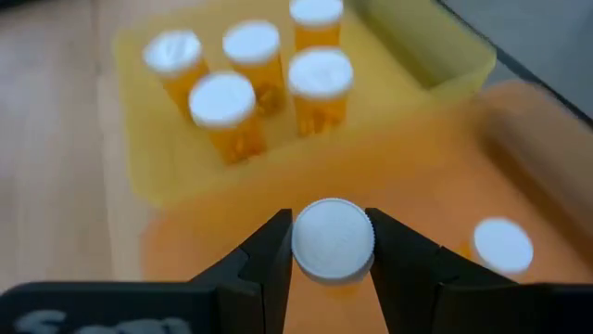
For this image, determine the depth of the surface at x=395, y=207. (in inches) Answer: I'd say 8.8 inches.
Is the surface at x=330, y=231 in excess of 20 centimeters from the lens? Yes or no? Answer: no
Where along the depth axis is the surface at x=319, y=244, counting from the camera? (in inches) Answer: 3.6 inches or so.
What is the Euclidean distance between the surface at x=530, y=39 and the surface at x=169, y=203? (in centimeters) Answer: Somewhere around 164.9 centimeters.
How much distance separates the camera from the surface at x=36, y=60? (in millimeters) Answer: Roughly 358 millimeters.
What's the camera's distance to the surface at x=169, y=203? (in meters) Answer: Close to 0.166 meters.
